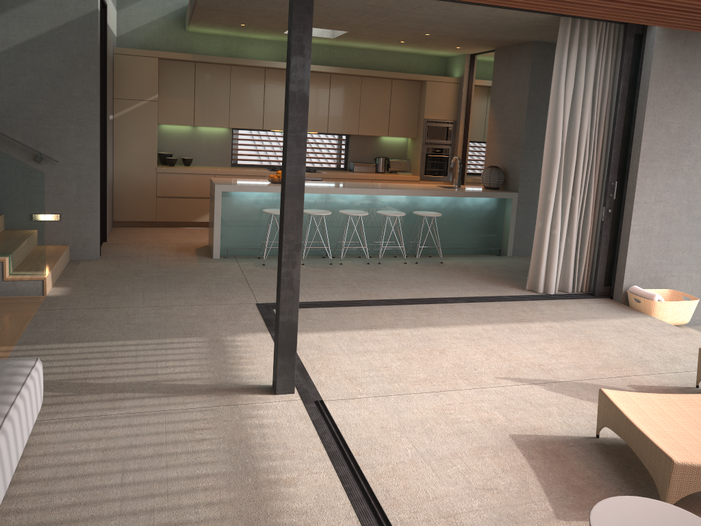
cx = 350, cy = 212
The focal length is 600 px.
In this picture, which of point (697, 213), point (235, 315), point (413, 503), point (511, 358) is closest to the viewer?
point (413, 503)

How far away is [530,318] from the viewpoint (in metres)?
5.78

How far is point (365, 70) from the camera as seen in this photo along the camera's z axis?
959 cm

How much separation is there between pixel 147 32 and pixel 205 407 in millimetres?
7119

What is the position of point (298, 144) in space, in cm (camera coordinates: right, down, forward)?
(-31, -40, 359)

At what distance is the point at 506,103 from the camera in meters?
8.72

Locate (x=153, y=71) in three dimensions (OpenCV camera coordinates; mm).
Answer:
(-2832, -2015, 8674)

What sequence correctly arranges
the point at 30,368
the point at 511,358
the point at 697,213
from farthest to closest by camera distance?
1. the point at 697,213
2. the point at 511,358
3. the point at 30,368

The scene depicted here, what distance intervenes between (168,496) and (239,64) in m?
7.23

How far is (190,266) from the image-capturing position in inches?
271

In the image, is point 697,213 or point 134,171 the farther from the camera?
point 134,171

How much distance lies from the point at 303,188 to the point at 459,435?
5.57 feet

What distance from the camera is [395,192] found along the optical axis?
25.8ft

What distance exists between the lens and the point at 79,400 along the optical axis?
3576 millimetres

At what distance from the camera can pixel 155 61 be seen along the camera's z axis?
8.67 m

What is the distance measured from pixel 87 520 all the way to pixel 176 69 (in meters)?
7.43

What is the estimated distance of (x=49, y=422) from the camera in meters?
3.30

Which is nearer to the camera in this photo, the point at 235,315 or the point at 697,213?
the point at 235,315

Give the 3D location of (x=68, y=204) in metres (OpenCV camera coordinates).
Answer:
(-3.14, -0.09, 6.74)

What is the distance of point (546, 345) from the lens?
5.05 metres

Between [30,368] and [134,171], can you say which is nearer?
[30,368]

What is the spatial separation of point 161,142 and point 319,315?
17.1 ft

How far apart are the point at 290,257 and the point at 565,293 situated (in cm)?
410
